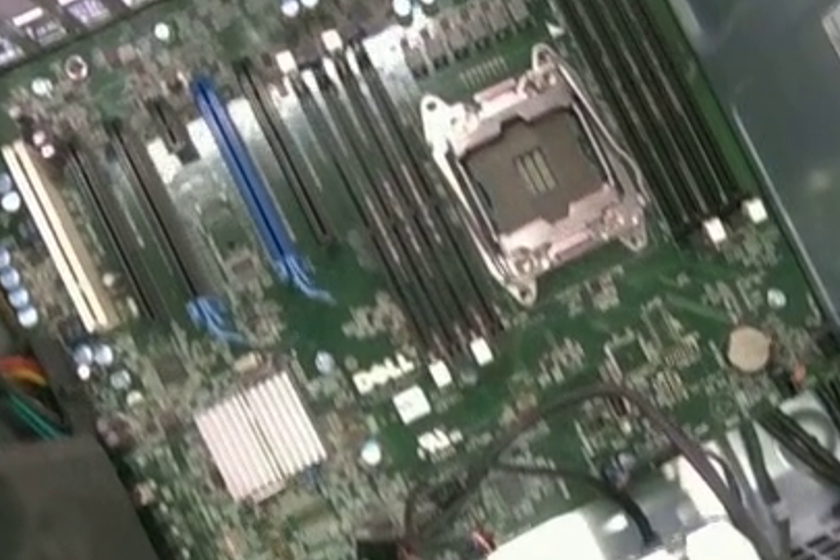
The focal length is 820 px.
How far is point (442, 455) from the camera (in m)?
0.362
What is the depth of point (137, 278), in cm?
35.7
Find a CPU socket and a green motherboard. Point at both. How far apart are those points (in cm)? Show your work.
CPU socket: at (536, 169), depth ≈ 36.8 cm
Green motherboard: at (227, 210), depth ≈ 36.2 cm
Gap in the image plane ≈ 13.9 cm
Depth gap = 36.8 - 36.2 = 0.6 cm
Straight-line distance = sqrt(gap in the image plane^2 + depth gap^2) = sqrt(13.9^2 + 0.6^2) = 13.9 cm
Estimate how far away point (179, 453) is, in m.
0.355
